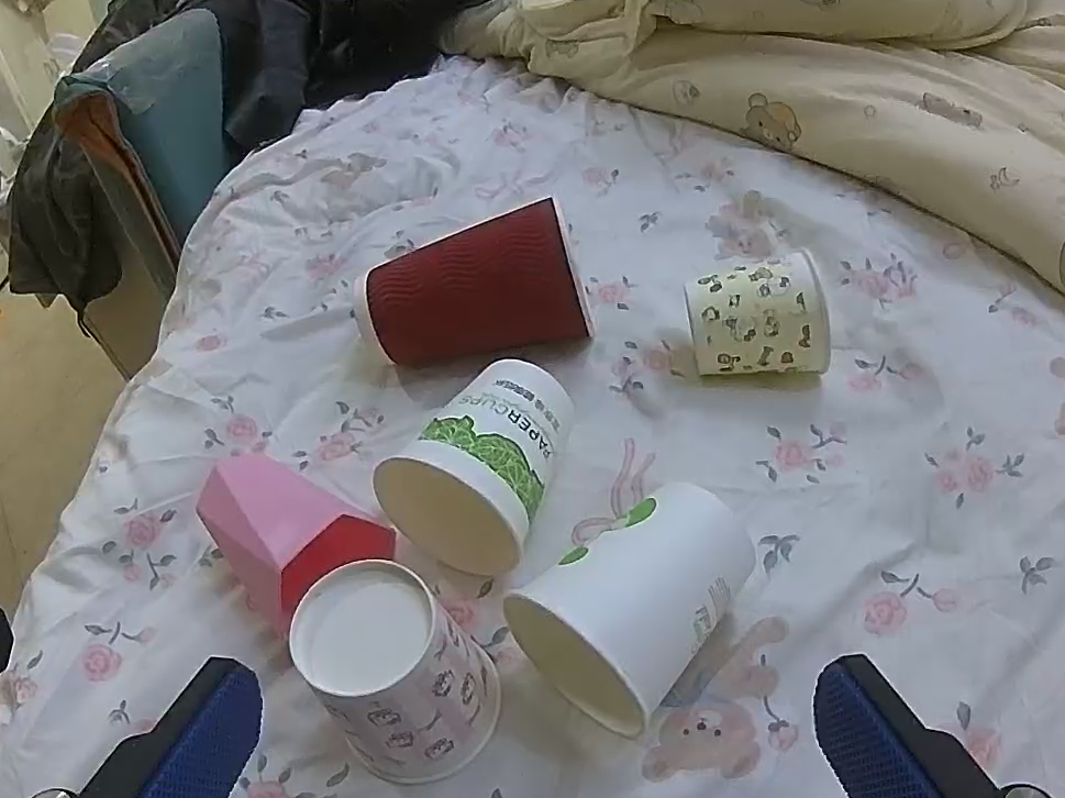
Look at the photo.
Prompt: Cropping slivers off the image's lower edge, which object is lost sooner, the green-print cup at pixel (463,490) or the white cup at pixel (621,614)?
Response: the white cup

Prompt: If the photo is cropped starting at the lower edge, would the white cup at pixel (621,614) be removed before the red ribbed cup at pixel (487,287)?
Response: yes

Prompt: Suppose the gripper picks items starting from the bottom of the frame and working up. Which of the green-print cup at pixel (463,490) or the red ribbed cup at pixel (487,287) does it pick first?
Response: the green-print cup

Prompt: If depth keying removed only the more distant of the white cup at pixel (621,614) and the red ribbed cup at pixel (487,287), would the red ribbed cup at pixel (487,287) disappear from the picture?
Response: yes

